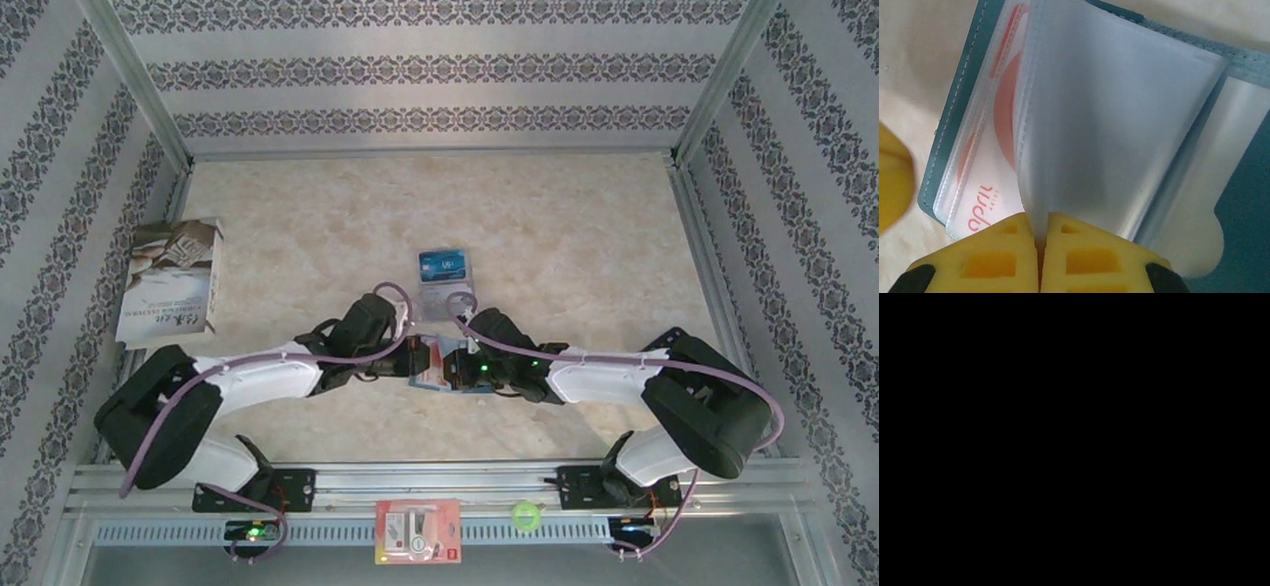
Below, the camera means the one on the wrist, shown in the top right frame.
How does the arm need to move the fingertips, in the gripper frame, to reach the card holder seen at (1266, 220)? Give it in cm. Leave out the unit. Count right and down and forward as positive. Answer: [5.9, -1.1, -0.8]
